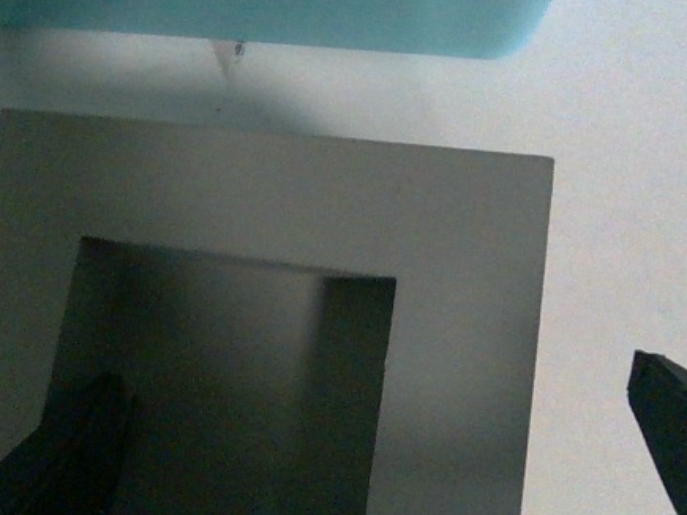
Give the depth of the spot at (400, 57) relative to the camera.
7.0 inches
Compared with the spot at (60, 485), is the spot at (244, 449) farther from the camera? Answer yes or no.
yes
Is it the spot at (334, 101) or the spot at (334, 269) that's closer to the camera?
the spot at (334, 269)
